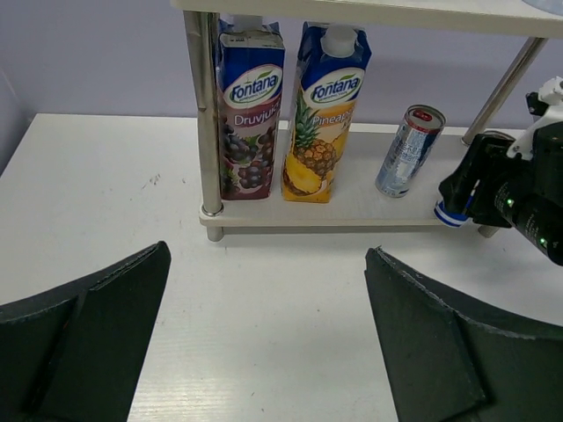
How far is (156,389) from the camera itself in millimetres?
395

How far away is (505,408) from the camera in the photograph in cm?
6.2

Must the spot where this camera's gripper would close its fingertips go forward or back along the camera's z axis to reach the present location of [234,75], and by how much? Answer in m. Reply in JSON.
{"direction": "forward", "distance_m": 0.185}

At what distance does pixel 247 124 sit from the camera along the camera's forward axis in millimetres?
378

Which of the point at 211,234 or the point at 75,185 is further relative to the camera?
the point at 75,185

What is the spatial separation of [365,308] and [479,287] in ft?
0.62

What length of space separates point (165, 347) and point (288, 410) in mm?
166

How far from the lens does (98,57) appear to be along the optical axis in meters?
0.59

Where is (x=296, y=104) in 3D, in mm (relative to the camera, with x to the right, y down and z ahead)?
(18, -124, 391)

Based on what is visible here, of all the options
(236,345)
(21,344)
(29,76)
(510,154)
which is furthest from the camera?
(29,76)

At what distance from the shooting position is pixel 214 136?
37.4 cm

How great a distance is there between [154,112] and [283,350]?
52.0 centimetres

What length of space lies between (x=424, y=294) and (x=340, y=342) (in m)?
0.39

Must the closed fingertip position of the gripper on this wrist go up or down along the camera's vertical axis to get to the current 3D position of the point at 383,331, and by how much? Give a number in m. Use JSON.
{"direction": "down", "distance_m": 0.025}

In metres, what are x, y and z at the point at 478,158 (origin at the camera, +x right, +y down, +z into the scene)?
(0.227, -0.062, 0.390)

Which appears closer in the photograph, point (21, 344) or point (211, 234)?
point (21, 344)

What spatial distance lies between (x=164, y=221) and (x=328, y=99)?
32.0 centimetres

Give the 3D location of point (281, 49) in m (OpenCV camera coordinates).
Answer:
(0.002, -0.156, 0.327)

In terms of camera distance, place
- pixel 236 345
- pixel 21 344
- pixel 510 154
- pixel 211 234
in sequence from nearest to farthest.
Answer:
pixel 21 344, pixel 510 154, pixel 236 345, pixel 211 234

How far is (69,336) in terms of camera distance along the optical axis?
0.263 feet

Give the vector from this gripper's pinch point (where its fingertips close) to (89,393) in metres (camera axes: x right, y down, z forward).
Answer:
(-0.044, 0.030, -0.060)

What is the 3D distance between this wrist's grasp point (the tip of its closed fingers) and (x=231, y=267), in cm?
36.2

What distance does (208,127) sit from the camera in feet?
1.19

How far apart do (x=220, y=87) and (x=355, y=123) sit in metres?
0.46

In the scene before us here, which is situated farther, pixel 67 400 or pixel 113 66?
pixel 113 66

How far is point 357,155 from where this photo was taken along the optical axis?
22.89 inches

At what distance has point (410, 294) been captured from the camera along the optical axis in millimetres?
98
